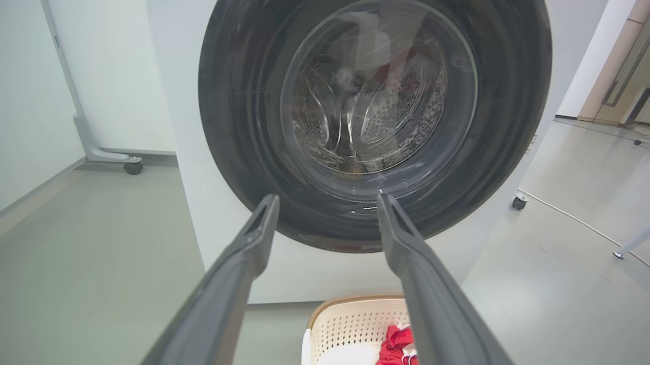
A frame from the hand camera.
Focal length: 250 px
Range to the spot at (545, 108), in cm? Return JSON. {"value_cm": 36.6}
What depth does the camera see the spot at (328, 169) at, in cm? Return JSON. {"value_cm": 44.2}
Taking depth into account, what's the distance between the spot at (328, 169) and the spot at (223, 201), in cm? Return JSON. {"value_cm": 19.0}
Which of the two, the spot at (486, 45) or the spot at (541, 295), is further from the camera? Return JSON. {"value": "spot at (541, 295)"}
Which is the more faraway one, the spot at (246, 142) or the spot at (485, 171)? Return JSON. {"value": "spot at (485, 171)"}
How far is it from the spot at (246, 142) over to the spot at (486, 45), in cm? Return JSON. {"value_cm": 35.8}
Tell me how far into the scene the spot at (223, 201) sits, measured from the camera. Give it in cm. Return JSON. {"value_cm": 41.9}
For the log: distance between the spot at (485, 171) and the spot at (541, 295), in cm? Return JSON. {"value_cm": 63.8}
